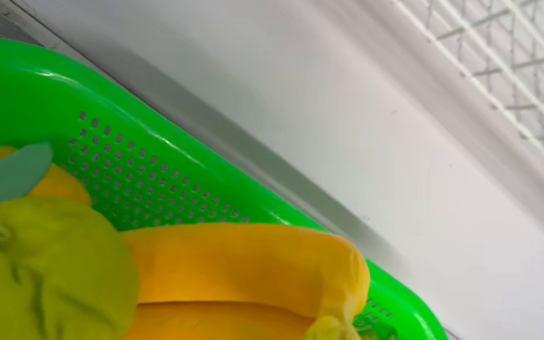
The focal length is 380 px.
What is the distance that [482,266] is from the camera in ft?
1.110

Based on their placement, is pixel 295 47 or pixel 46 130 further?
pixel 295 47

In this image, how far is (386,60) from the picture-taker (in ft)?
0.813

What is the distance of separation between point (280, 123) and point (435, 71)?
0.129 meters

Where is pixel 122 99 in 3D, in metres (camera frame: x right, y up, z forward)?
(-0.083, 0.038, 0.236)

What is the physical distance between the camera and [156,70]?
1.098 feet

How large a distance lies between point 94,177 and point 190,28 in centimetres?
11.8

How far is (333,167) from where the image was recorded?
327 millimetres

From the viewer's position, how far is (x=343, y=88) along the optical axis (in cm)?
27.4

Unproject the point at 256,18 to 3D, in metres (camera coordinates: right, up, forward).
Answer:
(-0.008, 0.097, 0.266)

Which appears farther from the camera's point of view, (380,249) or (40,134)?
(380,249)

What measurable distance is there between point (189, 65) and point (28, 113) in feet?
0.391

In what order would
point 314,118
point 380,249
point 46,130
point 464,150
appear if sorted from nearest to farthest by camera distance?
point 46,130, point 464,150, point 314,118, point 380,249

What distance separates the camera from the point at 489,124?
248 millimetres

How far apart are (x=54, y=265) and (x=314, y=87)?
0.202 metres

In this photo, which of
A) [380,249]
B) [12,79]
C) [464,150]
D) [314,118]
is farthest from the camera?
[380,249]

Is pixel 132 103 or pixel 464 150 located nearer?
pixel 132 103

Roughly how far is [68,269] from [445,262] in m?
0.326

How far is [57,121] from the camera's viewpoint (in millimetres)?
238

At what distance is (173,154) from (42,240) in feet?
0.364

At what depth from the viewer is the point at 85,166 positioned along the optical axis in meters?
0.258

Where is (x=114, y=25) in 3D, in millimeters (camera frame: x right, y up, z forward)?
(-119, 106, 322)

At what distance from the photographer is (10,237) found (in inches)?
5.35
